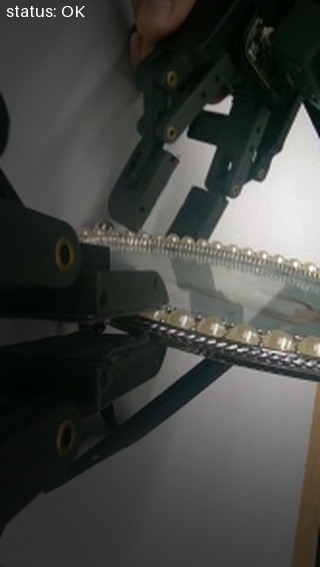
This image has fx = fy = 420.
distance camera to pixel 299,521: 399 mm.
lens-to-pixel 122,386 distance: 85 mm.
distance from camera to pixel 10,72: 208 mm.
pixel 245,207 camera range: 376 mm.
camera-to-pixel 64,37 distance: 239 mm.
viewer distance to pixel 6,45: 209 mm.
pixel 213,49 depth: 193 mm.
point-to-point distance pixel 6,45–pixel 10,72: 14 mm.
